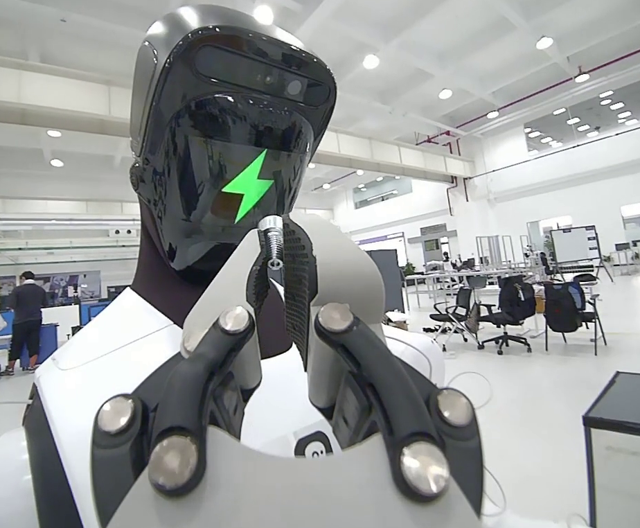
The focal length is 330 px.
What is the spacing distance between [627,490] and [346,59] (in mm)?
5193

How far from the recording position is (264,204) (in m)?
0.300

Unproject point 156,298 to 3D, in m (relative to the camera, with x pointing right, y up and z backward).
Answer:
(-0.148, -0.031, -0.292)

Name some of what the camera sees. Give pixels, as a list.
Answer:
- bolt (271, 240)

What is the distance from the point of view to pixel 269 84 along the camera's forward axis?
0.791 ft

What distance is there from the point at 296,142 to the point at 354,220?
20.687 feet

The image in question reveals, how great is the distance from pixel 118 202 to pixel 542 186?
847.4 centimetres

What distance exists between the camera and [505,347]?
4.331m

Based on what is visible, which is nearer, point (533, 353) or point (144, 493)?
point (144, 493)

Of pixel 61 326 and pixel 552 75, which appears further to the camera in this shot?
pixel 552 75

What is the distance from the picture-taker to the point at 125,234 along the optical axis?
6.260 meters

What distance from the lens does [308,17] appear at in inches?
142.18

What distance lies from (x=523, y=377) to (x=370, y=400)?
13.292 ft

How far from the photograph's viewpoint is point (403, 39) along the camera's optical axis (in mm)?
4296

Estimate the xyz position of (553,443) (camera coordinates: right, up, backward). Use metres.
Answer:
(1.568, -1.214, -2.285)

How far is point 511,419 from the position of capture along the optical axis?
2696 mm

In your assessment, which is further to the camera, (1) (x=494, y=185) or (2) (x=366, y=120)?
(1) (x=494, y=185)

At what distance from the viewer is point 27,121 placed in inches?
144.87
